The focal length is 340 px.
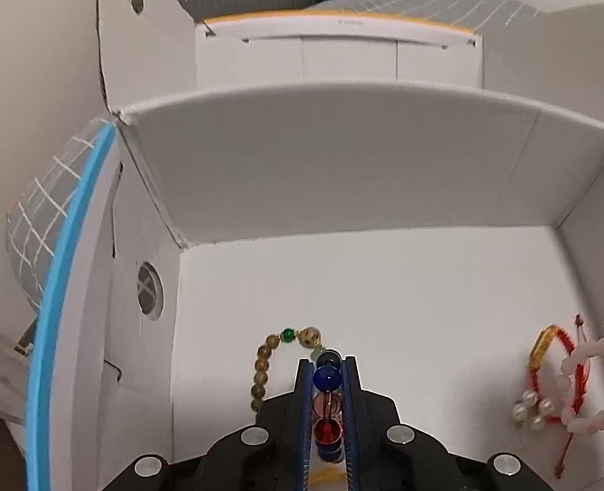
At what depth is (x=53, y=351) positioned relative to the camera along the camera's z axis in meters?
0.089

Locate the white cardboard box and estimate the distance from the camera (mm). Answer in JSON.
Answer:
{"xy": [355, 179], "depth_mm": 208}

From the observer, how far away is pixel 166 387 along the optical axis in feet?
0.591

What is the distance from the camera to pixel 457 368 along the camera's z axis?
0.189 m

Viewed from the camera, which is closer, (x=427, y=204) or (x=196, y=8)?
(x=427, y=204)

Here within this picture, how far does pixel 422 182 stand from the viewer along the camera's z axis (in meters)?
0.212

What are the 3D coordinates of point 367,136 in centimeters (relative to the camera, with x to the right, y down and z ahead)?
(3.5, -6.1, 18.1)

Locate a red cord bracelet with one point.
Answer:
[551, 352]

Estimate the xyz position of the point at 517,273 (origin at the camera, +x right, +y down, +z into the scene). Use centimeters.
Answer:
(16.5, 1.7, 22.7)

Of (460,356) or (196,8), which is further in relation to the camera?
(196,8)

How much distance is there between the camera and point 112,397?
0.121 m

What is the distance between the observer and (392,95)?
16.0 centimetres

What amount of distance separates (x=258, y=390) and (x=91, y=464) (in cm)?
10.8

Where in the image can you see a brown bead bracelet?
[263,365]

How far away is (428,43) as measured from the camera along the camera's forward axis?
0.343 meters

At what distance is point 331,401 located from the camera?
10.4cm

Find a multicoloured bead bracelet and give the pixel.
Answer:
[328,397]

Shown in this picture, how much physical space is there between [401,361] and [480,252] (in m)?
0.110

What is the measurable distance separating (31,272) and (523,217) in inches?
18.17

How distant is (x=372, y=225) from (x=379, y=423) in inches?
7.20
